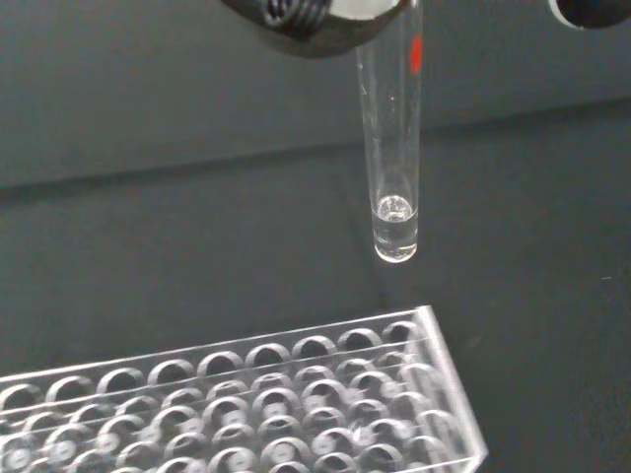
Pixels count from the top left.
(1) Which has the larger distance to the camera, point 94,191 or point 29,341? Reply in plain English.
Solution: For point 94,191 versus point 29,341, the deeper object is point 94,191.
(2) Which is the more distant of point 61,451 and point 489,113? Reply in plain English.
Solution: Comparing point 489,113 and point 61,451, the more distant object is point 489,113.
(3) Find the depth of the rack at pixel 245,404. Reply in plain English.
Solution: Seen from the camera, the rack at pixel 245,404 lies at a depth of 351 millimetres.
